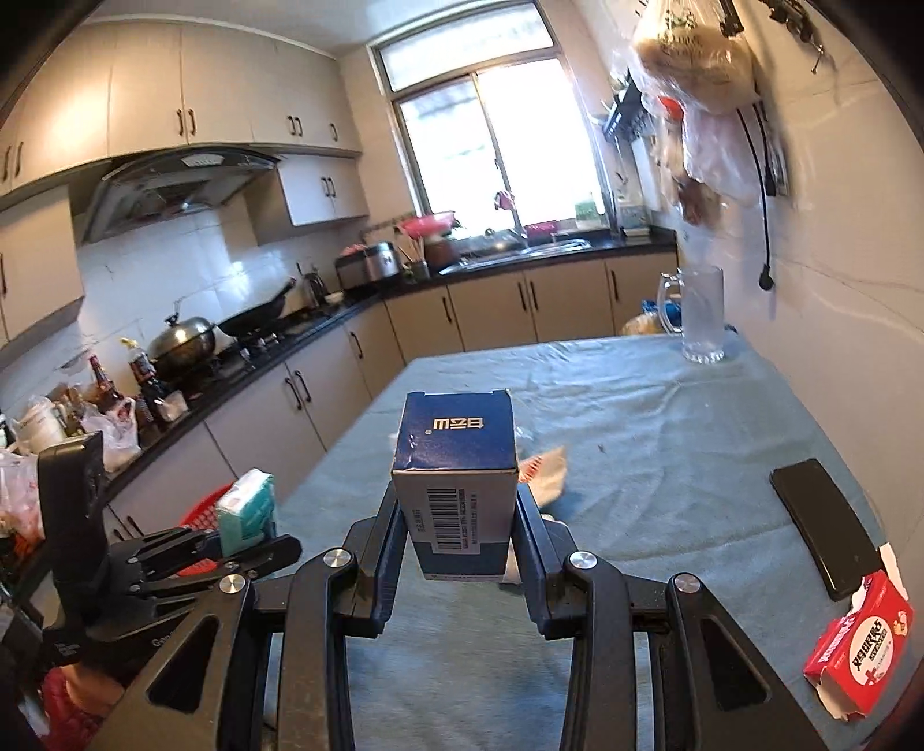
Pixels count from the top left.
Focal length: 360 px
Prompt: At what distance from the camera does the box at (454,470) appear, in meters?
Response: It's 0.093 m away.

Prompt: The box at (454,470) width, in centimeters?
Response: Maybe 3.4 cm.

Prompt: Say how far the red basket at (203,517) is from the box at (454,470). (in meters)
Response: About 0.588 m, straight-line.

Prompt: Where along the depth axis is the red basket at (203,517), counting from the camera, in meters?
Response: Roughly 0.460 m from the viewpoint.

